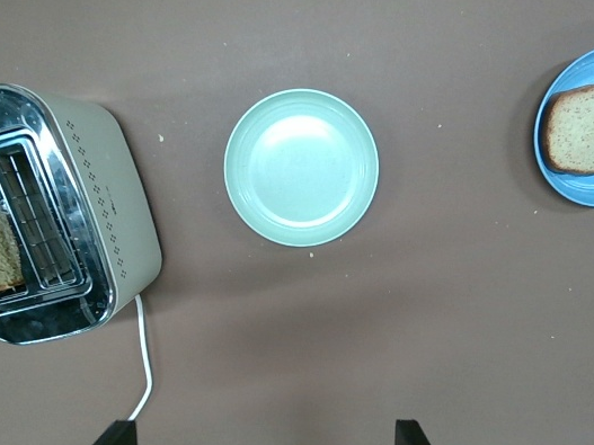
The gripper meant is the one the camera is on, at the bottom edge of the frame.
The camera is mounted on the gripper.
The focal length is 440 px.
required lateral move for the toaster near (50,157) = left
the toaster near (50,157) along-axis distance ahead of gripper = 0.252 m
